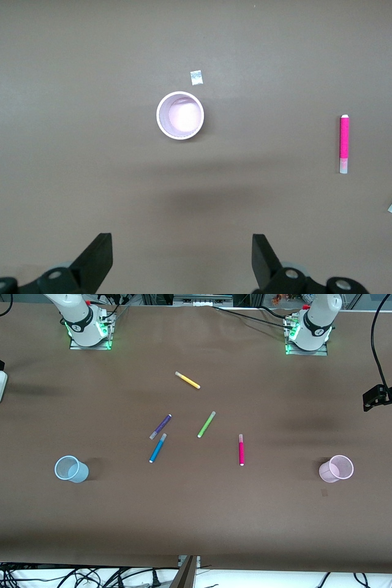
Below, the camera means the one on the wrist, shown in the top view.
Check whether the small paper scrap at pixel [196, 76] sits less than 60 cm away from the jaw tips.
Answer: Yes
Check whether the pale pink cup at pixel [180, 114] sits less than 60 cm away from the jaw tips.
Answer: Yes
